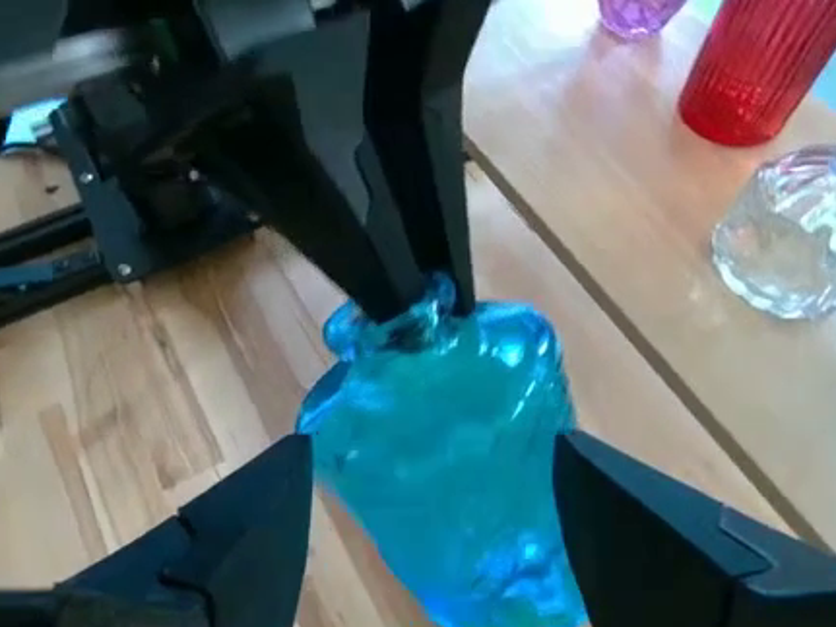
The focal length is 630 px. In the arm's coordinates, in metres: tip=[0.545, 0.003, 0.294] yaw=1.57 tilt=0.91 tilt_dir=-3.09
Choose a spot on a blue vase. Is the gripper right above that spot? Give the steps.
Blue vase: at (433, 416)
Where the gripper would land: (433, 506)
Gap right in the picture ≈ 0.000 m
Gap up in the picture ≈ 0.017 m
Picture right, in the arm's axes = (cos(yaw), sin(yaw)) = (cos(1.57), sin(1.57)) = (0.001, 1.000)
Picture up, in the arm's axes = (-sin(yaw), cos(yaw)) = (-1.000, 0.001)
Move = gap right × picture right + gap up × picture up = 0.000 × (0.001, 1.000) + 0.017 × (-1.000, 0.001) = (-0.017, 0.000) m
Goal = tip + move = (0.545, 0.003) + (-0.017, 0.000) = (0.528, 0.003) m
Distance to move = √((-0.017)² + 0.000²) = 0.017 m
Lined up (within 0.02 m)? 0.017 < 0.02, so yes
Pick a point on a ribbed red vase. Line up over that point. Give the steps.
Ribbed red vase: at (774, 37)
Where the gripper would land: (433, 506)
Gap right in the picture ≈ 0.175 m
Gap up in the picture ≈ 0.244 m
Picture right, in the arm's axes = (cos(yaw), sin(yaw)) = (cos(1.57), sin(1.57)) = (0.001, 1.000)
Picture up, in the arm's axes = (-sin(yaw), cos(yaw)) = (-1.000, 0.001)
Move = gap right × picture right + gap up × picture up = 0.175 × (0.001, 1.000) + 0.244 × (-1.000, 0.001) = (-0.244, 0.175) m
Goal = tip + move = (0.545, 0.003) + (-0.244, 0.175) = (0.301, 0.178) m
Distance to move = √((-0.244)² + 0.175²) = 0.300 m
Lined up to begin with (within 0.02 m)? 0.300 ≥ 0.02, so no
